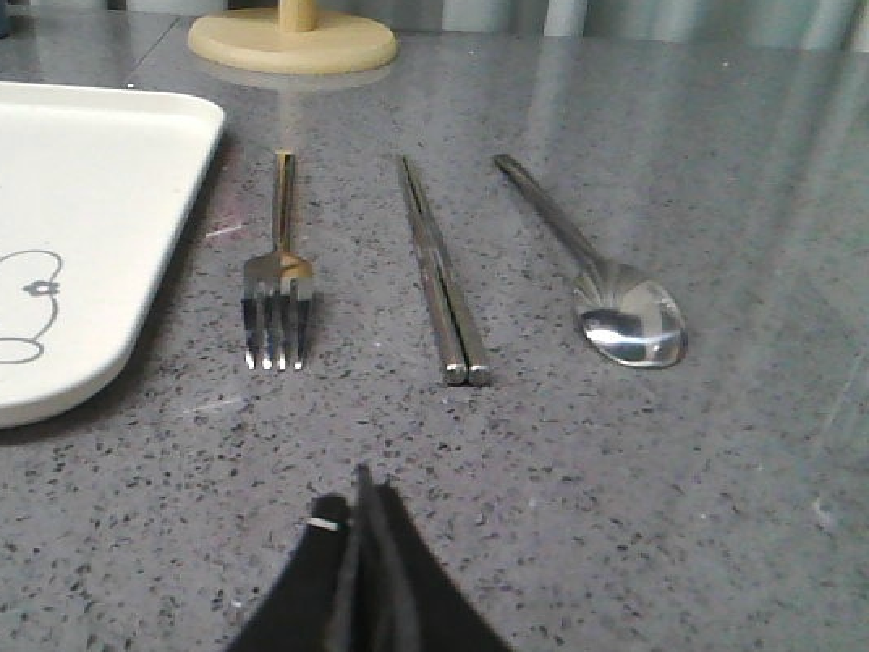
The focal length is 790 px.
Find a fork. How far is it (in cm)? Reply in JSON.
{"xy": [277, 277], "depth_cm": 26.8}
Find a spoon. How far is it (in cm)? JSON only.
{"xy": [630, 317], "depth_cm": 27.3}
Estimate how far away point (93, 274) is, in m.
0.28
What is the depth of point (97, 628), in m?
0.17
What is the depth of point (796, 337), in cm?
27.7
